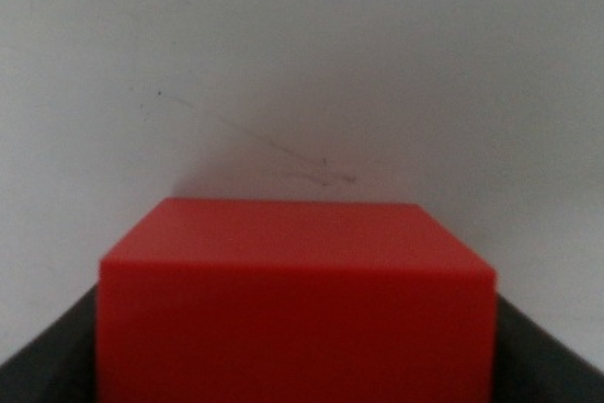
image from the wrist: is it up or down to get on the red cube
up
